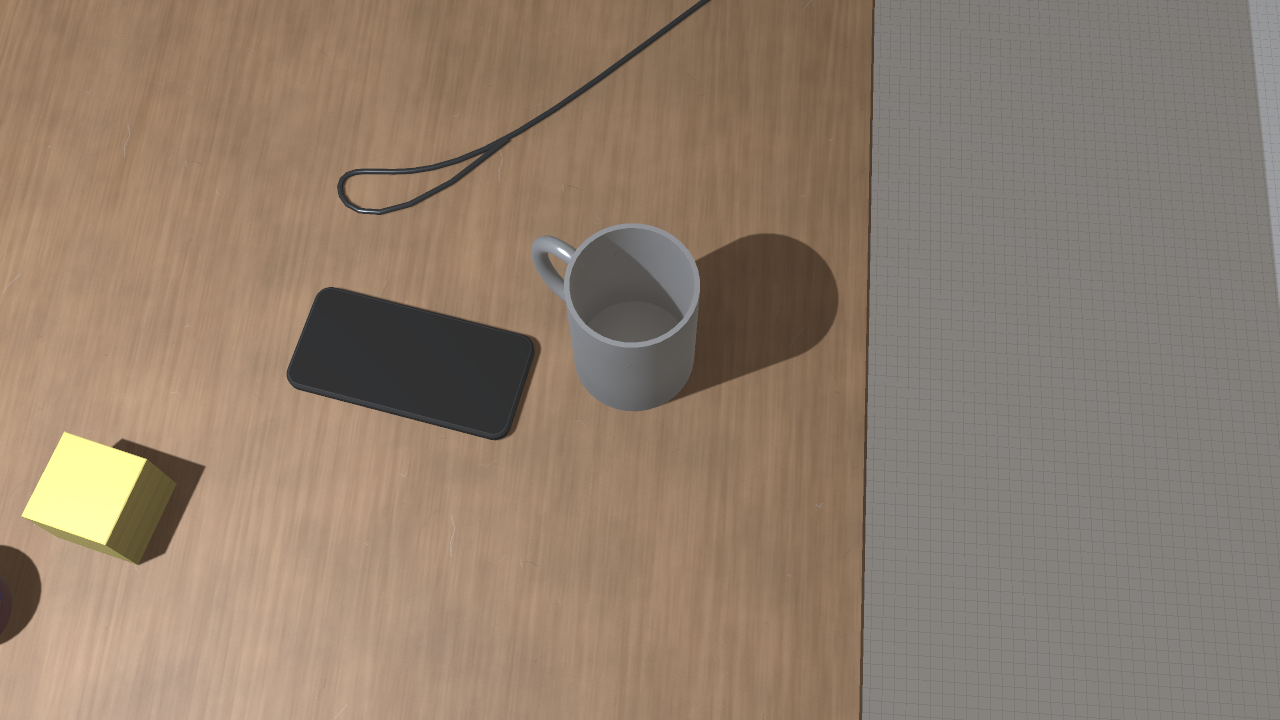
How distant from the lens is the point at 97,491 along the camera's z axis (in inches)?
29.73

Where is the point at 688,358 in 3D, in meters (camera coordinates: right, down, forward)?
(0.029, -0.001, 0.795)

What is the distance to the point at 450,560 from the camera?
2.601ft

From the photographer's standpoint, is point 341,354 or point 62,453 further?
point 341,354

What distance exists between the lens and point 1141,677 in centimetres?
142.5

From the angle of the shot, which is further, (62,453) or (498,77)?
(498,77)

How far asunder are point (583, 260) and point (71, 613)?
36.3 centimetres

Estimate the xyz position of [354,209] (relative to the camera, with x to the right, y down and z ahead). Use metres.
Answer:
(-0.185, -0.098, 0.873)

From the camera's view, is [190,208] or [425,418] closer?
[425,418]

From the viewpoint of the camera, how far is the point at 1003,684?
4.669 ft

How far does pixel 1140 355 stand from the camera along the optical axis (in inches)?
61.25

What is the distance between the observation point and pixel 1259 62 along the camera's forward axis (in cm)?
169.7

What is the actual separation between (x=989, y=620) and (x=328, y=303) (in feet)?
2.918

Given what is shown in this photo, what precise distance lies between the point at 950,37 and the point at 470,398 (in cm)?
111.1

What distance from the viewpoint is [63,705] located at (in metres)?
0.764

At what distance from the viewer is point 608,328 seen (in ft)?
2.759

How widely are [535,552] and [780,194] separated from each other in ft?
0.928
